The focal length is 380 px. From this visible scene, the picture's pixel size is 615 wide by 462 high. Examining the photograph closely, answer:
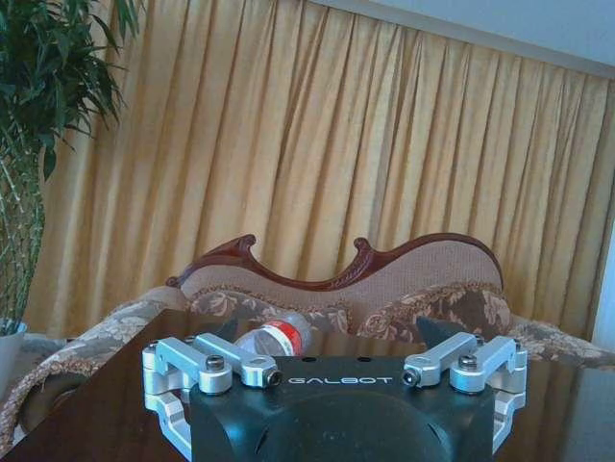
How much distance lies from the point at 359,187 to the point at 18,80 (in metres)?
1.751

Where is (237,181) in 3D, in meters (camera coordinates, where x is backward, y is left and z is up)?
(-2.338, 0.439, 0.335)

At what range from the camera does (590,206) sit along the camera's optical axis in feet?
8.761

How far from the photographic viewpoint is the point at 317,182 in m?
2.383

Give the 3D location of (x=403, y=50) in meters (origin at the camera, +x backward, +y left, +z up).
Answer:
(-2.419, -0.603, 1.188)

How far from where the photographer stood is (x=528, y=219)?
2626mm

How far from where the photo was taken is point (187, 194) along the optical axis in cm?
228.4

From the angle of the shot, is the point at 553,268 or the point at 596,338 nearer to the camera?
the point at 596,338

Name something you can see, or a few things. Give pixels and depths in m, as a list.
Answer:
- bottle (274, 337): 0.425 m

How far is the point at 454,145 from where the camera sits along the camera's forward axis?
2536 millimetres

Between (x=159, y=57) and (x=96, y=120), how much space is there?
0.524 metres

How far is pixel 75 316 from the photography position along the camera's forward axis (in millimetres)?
2222

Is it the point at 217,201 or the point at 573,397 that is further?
the point at 217,201

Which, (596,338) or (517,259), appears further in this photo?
(517,259)

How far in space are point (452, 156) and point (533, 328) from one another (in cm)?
128.8

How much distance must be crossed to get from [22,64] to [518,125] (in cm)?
277.6

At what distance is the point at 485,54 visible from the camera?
2526 millimetres

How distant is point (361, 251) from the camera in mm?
1906
